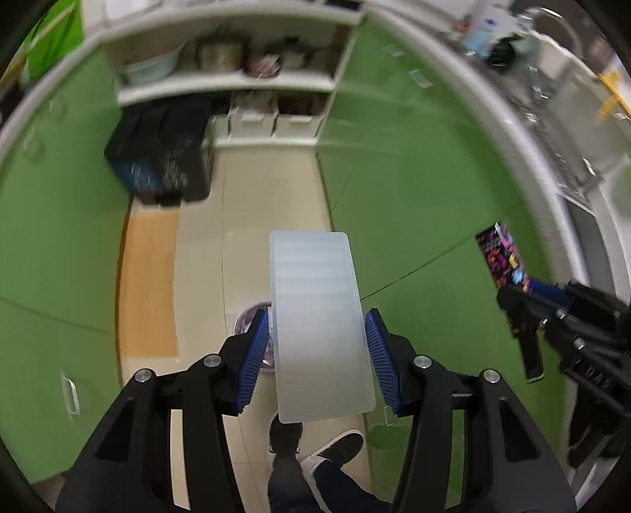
How far away does pixel (336,236) sit from the point where this was shot, in inches? Number only. 5.5
How far away does pixel (235,272) sit from the point where this was shot, in inches? Number only. 35.0
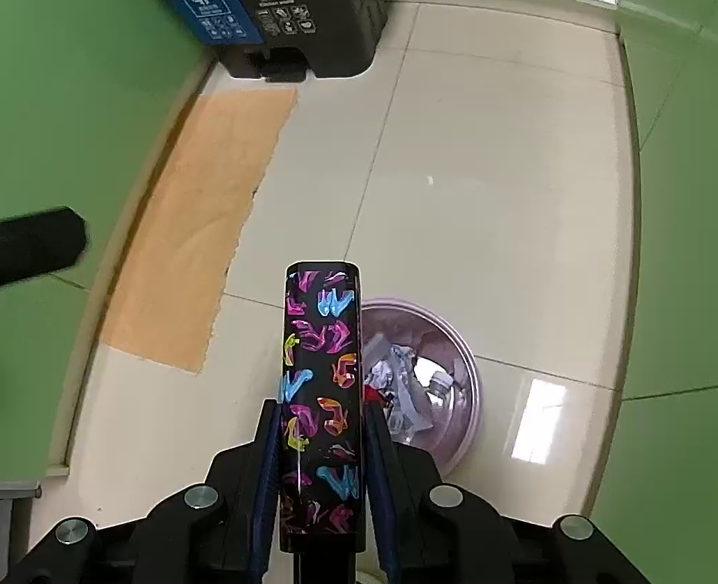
How far away does pixel (309,485) sit from the point where this was shot, in inches? Number only. 4.0
How far away does pixel (392,169) sit from the point where this was shot, in inches? Number only. 28.3
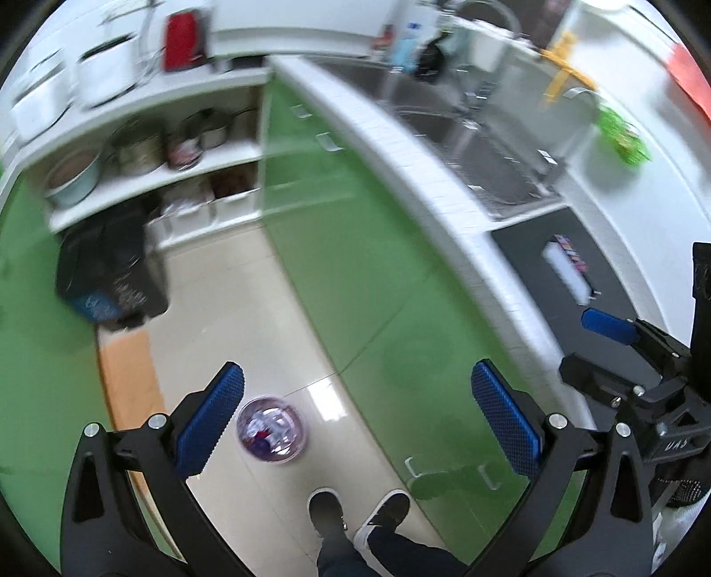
How far away does pixel (549,370) sit from the point where this was shot, in inches? Number only. 9.4
How far away does pixel (323,460) sit from the point where this was shot, in inches? Number only. 32.2
